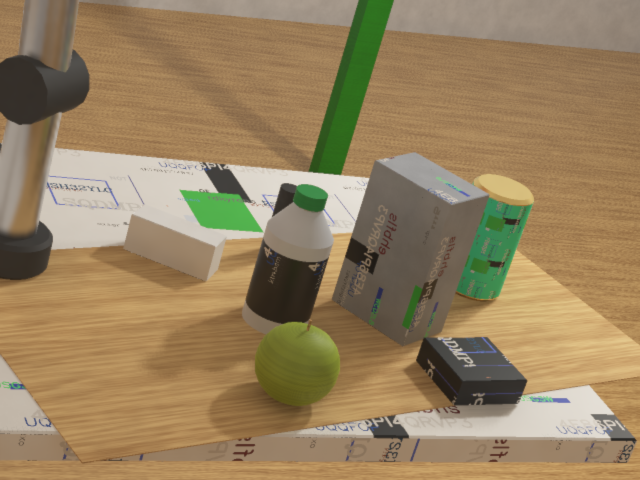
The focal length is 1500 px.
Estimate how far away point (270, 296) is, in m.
1.388
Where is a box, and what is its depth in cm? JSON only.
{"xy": [409, 247], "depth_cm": 142.8}
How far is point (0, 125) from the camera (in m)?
3.193
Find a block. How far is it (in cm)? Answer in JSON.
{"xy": [174, 242], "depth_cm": 145.8}
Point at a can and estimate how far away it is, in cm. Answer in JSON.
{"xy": [495, 237], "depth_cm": 155.4}
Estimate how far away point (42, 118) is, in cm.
130.1
